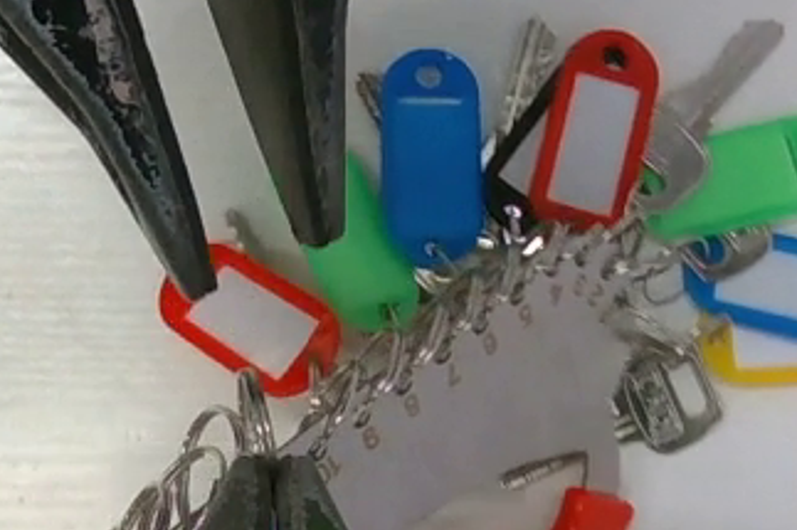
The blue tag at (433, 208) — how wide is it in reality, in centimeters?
2
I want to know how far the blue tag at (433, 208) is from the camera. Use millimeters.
203
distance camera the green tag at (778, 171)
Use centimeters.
21
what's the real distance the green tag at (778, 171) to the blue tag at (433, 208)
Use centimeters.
8
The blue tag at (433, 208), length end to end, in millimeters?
46
